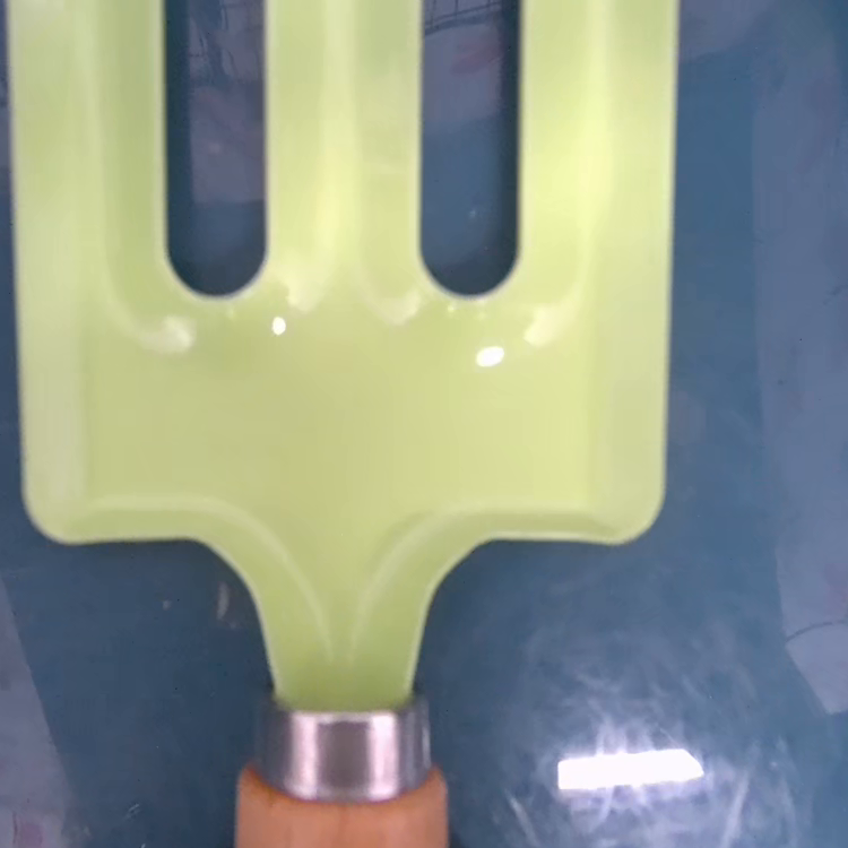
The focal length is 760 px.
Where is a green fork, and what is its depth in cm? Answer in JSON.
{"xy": [343, 423], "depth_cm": 8.2}
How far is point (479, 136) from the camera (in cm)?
8.3
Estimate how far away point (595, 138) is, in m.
0.08
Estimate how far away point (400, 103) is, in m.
0.08
